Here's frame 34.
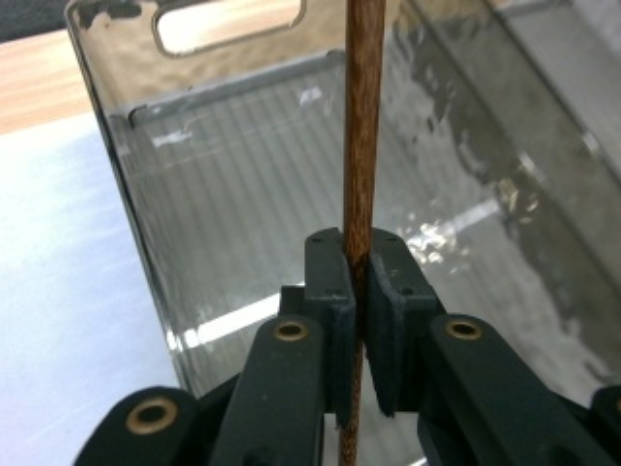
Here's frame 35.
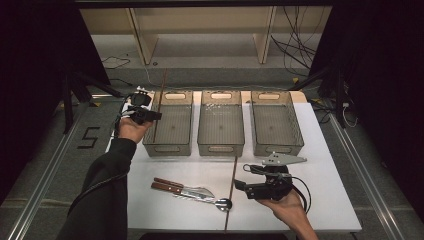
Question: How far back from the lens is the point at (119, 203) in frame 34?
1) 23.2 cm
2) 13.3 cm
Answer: 1) 23.2 cm

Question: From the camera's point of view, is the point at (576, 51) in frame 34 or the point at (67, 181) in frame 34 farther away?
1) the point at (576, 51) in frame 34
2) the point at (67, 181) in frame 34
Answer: 1) the point at (576, 51) in frame 34

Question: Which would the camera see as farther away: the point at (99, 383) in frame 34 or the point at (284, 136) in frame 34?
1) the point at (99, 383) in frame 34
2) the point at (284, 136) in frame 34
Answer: 2) the point at (284, 136) in frame 34

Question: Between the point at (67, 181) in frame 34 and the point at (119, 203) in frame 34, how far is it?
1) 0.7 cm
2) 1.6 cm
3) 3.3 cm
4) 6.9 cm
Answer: 3) 3.3 cm

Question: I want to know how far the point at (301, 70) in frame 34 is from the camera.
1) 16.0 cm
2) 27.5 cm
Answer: 2) 27.5 cm

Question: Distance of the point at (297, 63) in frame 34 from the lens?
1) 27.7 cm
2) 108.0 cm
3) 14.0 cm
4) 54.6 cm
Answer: 1) 27.7 cm

